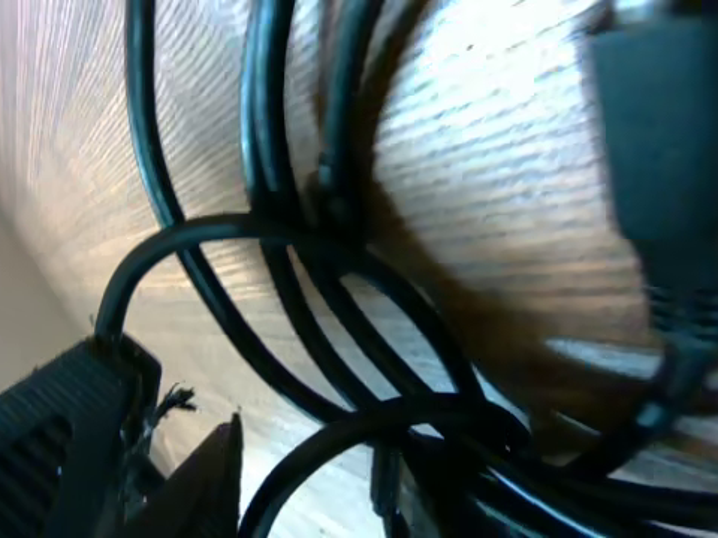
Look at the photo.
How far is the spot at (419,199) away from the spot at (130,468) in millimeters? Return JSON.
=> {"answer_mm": 79}
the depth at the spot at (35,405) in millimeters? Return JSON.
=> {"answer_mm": 92}
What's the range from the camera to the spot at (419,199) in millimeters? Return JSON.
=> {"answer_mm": 94}
